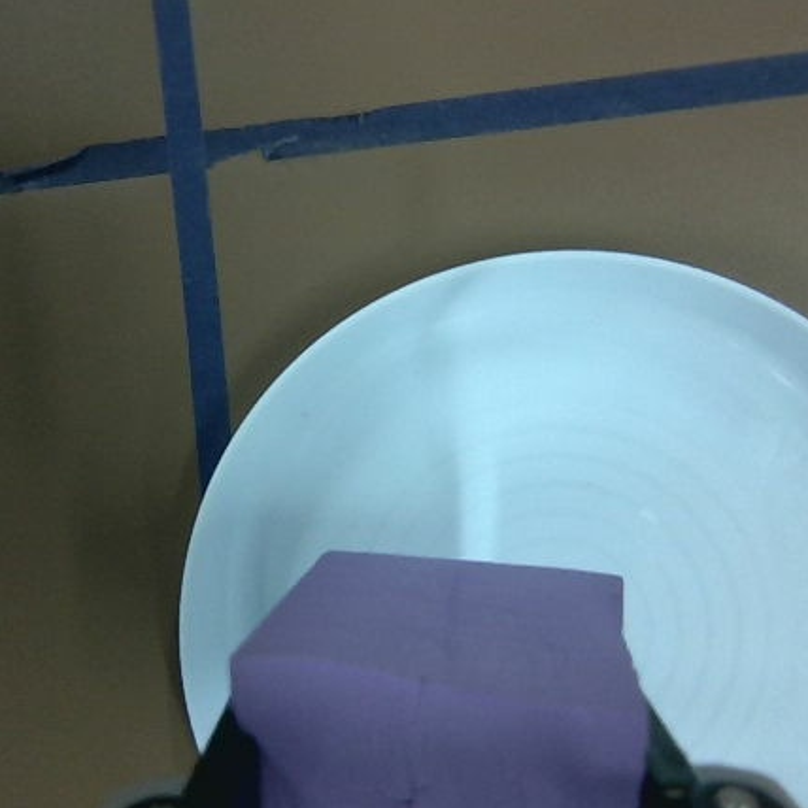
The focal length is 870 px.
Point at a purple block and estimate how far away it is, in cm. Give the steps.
Location: (442, 707)
Endpoints: (233, 705), (646, 705)
Size in the image = 646 - 233 = 413 px
Physical size ≈ 6.2 cm
Depth = focal length * physical size / size in the image = 870 * 6.2 / 413 = 13.1 cm
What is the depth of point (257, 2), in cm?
23.2
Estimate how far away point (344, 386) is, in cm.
22.2
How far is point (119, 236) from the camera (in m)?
0.241
